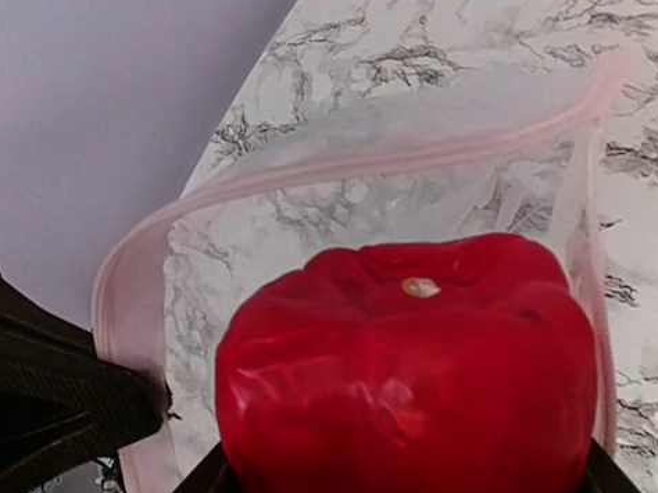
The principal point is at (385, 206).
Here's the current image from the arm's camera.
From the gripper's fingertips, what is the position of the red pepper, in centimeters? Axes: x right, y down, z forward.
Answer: 0.2, -2.7, -3.1
